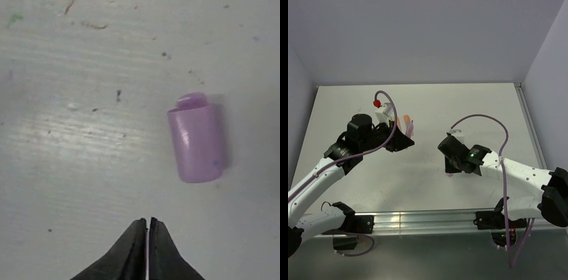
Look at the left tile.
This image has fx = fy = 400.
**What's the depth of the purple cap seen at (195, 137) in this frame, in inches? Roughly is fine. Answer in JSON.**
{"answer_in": 8}

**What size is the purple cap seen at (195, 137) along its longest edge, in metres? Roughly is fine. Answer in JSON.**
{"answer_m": 0.05}

